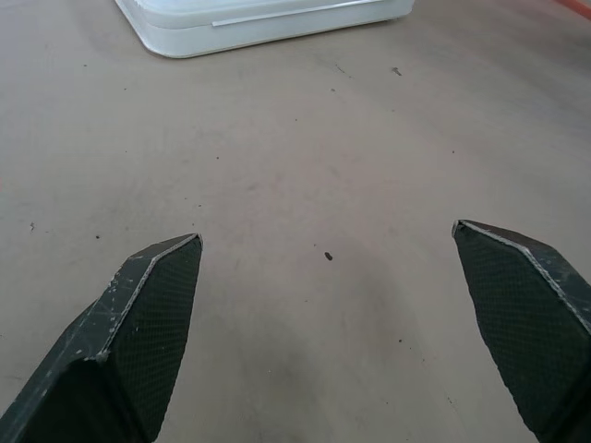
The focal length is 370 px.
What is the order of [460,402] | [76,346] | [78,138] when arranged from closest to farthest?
1. [76,346]
2. [460,402]
3. [78,138]

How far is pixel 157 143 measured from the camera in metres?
0.165

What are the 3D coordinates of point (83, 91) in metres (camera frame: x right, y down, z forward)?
(-0.105, -0.065, 0.178)

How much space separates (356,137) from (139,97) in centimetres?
11.1

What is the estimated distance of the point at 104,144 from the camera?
0.160 m

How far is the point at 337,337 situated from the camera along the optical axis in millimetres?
125

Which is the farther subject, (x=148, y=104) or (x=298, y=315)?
(x=148, y=104)

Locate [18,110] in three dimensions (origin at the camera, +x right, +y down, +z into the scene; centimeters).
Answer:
(-12.7, -5.2, 16.5)

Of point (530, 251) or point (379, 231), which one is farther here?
point (379, 231)

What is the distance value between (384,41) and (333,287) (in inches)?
7.74

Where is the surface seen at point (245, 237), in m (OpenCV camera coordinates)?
(-0.020, 0.006, 0.143)

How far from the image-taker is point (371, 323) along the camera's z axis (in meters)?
0.129

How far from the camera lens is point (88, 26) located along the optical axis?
0.212 meters

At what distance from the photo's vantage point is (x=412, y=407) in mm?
114

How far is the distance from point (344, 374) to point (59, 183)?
132 millimetres

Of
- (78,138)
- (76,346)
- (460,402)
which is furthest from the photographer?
(78,138)

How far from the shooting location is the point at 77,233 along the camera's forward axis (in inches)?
5.26

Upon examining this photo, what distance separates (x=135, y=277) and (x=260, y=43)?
0.202 meters

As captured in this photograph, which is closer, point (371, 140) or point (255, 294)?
point (255, 294)

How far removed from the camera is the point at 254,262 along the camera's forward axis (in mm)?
137

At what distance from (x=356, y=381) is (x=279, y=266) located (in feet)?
0.158

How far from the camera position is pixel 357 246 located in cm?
14.9

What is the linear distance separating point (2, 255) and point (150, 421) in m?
0.098
